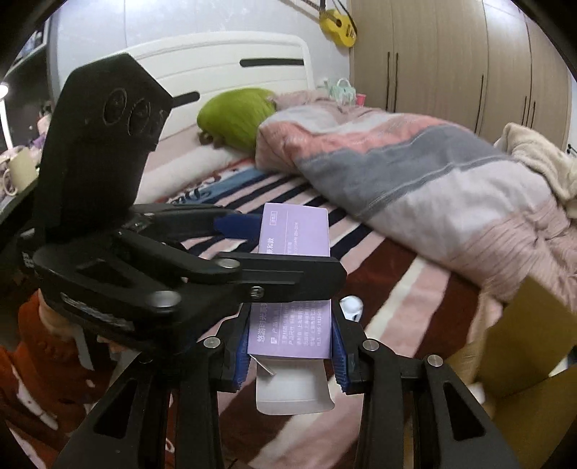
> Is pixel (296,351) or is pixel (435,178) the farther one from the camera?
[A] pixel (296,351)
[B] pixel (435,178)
[B]
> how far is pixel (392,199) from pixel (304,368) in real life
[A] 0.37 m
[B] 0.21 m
[A]
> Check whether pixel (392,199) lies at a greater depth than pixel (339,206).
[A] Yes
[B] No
[B]
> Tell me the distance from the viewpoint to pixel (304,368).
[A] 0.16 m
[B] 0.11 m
[B]
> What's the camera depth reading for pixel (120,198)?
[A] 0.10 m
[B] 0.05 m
[A]
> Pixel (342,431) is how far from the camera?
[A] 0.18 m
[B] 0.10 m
[A]
